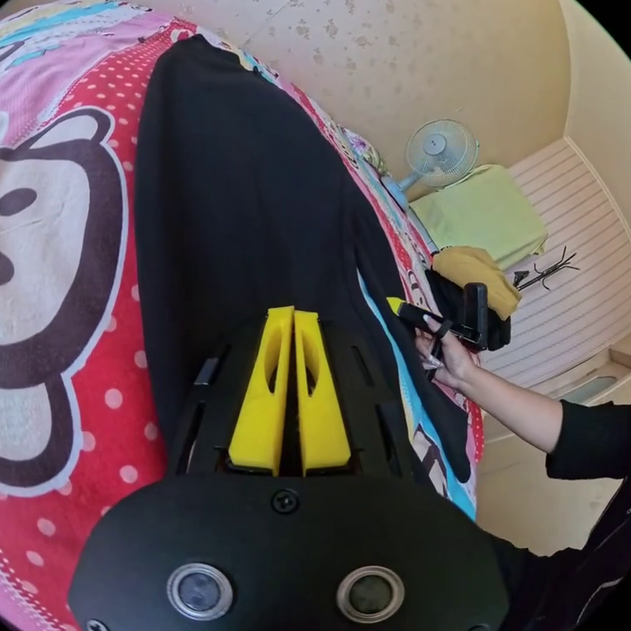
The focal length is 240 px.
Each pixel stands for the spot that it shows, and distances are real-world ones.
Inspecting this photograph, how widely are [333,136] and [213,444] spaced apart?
4.075 feet

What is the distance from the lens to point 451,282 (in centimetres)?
93.9

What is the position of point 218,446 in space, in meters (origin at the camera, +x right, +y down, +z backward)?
(-0.028, 0.039, -0.061)

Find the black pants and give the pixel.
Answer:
(242, 225)

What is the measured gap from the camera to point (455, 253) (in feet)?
2.946

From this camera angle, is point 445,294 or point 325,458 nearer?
point 325,458

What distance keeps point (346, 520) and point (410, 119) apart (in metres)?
2.131

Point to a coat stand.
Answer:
(549, 271)

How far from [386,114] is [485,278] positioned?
4.554 feet

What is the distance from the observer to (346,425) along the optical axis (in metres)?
0.072

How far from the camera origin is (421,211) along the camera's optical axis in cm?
243.4

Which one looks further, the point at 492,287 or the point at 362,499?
the point at 492,287

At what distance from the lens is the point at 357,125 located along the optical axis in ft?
4.497

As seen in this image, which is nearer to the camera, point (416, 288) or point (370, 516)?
point (370, 516)

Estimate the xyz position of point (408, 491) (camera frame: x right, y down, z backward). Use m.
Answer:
(0.025, 0.044, -0.049)

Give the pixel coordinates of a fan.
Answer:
(440, 153)

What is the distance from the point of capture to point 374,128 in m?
1.410

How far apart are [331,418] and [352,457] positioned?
1.4cm

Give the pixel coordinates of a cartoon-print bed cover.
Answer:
(15, 267)

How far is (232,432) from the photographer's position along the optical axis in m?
0.066

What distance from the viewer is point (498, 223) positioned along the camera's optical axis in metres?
1.985
